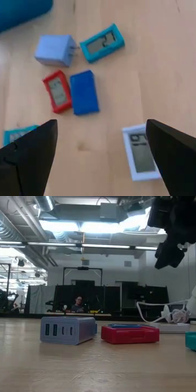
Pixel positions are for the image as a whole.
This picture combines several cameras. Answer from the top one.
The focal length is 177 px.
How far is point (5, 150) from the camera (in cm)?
6.7
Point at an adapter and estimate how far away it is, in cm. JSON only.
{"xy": [55, 49], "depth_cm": 28.2}
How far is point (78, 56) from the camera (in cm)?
29.5
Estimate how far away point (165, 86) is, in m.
0.234
